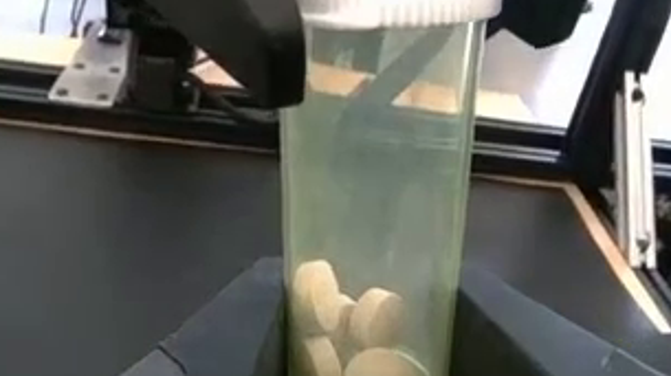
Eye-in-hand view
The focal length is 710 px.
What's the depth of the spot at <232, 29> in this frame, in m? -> Around 0.08 m.
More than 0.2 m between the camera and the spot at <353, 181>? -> nope
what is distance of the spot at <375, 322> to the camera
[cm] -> It's 9 cm away.
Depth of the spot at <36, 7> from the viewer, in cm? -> It's 285 cm away.
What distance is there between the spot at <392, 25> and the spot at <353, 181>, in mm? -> It's about 19 mm.
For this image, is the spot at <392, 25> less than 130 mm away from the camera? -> yep
